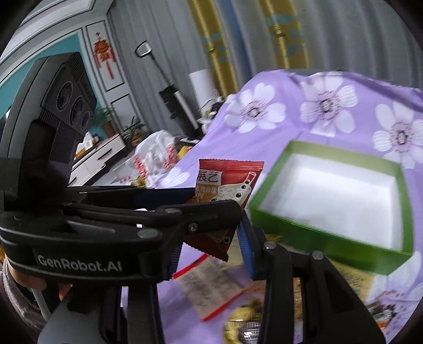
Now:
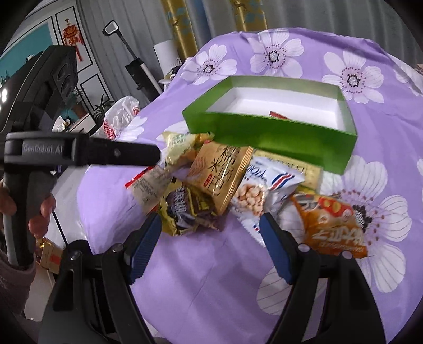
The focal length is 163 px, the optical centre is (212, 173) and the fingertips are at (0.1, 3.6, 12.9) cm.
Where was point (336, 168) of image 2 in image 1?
[385, 270]
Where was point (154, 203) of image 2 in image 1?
[211, 310]
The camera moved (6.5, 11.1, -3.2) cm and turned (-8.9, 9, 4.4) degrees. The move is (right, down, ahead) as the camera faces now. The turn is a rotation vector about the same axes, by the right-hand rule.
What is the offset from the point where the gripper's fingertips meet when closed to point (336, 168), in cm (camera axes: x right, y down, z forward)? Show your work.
In image 1: (385, 270)
Lens distortion: too large to triangulate
Estimated depth ~ 17.7 cm
Right of the camera ~ 17.3 cm
Down from the camera ~ -0.6 cm
From the fingertips = (right, down, depth) - fingertips = (17.3, -0.6, 17.7) - (0.1, 3.6, 12.9) = (17.2, -4.2, 4.8) cm
If I closed now, would that point be between the fingertips? no
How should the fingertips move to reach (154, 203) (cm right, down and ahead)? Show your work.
In image 1: (211, 310)
Lens distortion: too large to triangulate
Estimated depth ~ 21.2 cm
Right of the camera ~ -8.1 cm
Down from the camera ~ 4.3 cm
From the fingertips = (right, down, depth) - fingertips = (-8.1, 4.3, 21.2) - (0.1, 3.6, 12.9) = (-8.2, 0.7, 8.3) cm
If I closed now, would that point be between the fingertips? no
